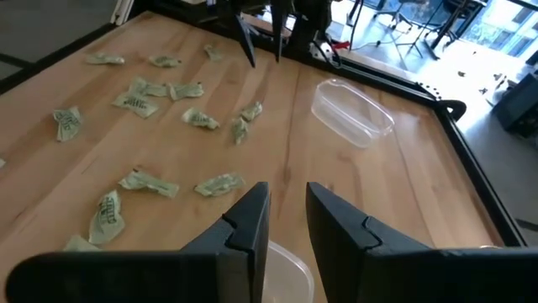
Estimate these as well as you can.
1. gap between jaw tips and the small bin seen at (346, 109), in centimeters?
about 42.0 cm
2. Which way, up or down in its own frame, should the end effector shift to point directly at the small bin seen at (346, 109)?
down
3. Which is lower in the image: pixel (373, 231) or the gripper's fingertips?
pixel (373, 231)
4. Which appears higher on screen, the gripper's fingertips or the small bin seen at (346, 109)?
the small bin seen at (346, 109)
